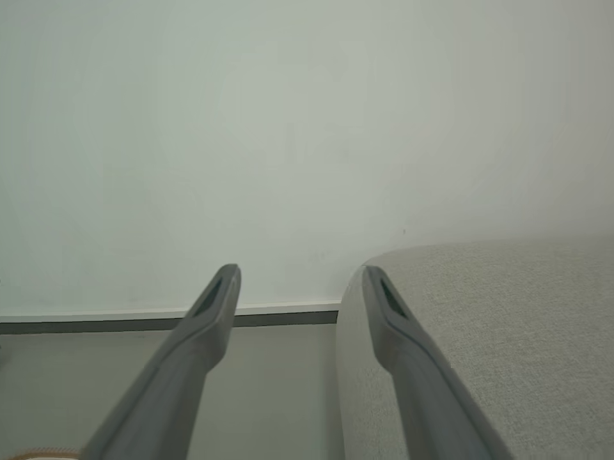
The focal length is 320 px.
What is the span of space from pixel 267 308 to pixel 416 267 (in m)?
0.484

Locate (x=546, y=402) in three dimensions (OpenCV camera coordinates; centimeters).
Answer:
(17.5, 12.5, 21.3)

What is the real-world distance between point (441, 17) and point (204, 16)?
398mm

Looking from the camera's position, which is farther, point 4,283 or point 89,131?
point 4,283

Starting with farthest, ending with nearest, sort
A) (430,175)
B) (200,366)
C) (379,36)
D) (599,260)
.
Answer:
(430,175)
(379,36)
(599,260)
(200,366)

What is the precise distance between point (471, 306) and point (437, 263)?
93mm

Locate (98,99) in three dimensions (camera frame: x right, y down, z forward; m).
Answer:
(-0.397, -0.248, 0.598)

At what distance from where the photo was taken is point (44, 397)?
65.0 centimetres

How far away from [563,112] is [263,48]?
1.874 ft

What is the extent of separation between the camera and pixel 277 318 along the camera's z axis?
81.2cm

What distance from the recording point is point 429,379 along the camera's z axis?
0.065 metres

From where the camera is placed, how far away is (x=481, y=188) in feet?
2.179

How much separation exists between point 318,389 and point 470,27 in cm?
73.2

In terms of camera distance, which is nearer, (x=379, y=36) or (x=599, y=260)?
(x=599, y=260)

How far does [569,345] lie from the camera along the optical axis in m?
0.249

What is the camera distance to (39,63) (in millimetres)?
569

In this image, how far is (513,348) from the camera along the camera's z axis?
0.260 meters

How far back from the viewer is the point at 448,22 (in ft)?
1.779

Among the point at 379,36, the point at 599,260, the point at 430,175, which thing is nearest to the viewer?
the point at 599,260

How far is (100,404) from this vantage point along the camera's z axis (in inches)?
24.71

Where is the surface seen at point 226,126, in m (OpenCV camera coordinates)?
(-0.160, -0.200, 0.618)

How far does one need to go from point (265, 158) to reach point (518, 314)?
0.509m

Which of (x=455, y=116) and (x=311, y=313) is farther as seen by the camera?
(x=311, y=313)
